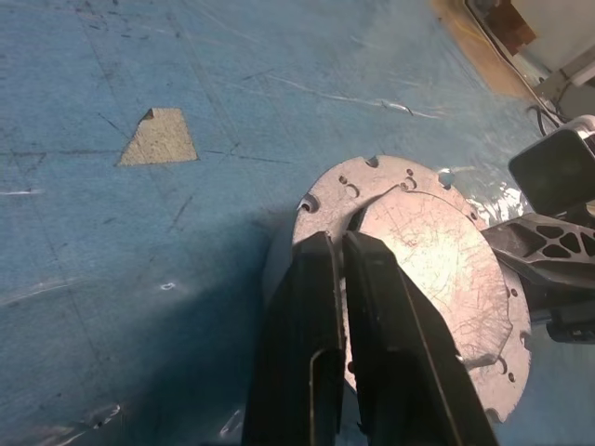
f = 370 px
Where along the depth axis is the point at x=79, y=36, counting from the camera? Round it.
Looks like 13 centimetres.
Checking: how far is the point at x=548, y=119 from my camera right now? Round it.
The camera is 64 centimetres from the point at x=548, y=119.
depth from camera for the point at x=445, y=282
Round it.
It's 12 centimetres away.
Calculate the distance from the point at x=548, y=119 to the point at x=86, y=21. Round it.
Roughly 73 centimetres in a straight line.
